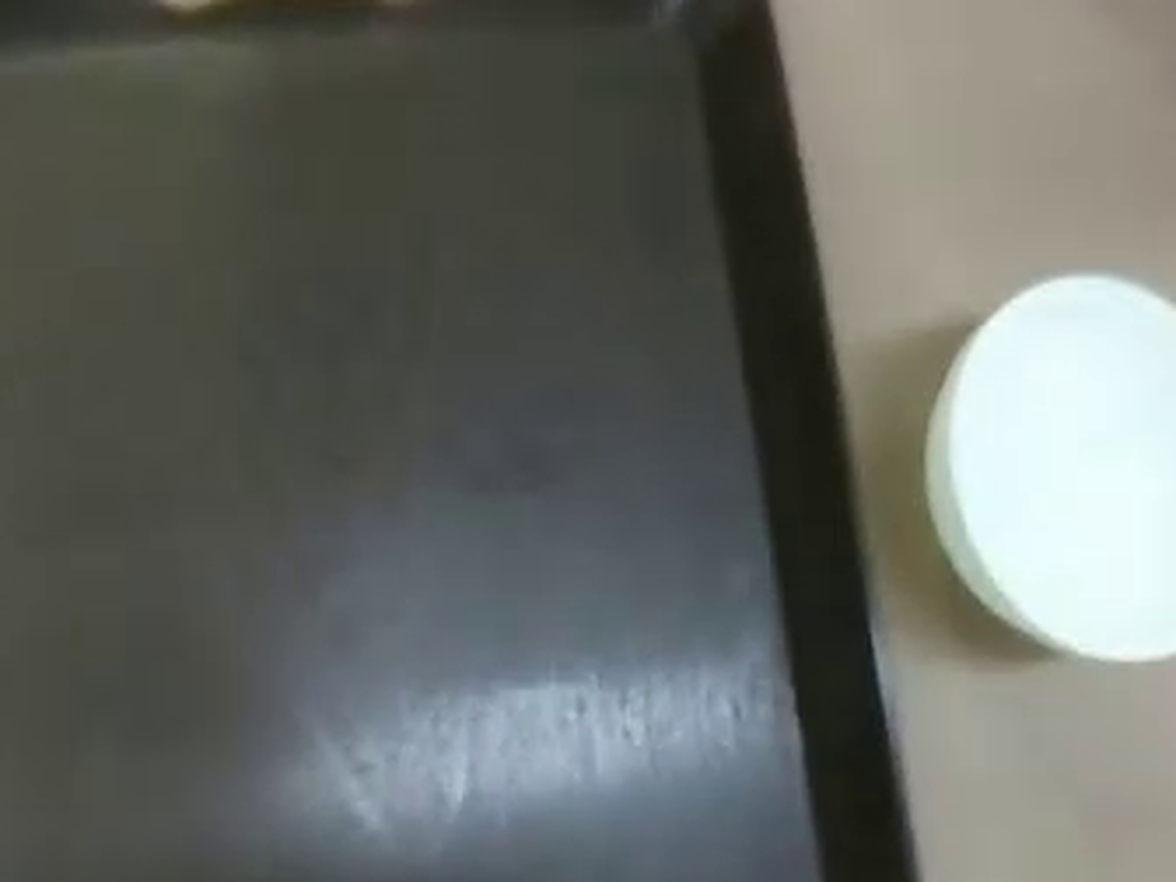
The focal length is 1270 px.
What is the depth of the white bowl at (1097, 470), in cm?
32.7
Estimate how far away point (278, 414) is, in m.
0.31
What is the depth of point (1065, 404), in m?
0.31
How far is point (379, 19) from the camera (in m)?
0.34
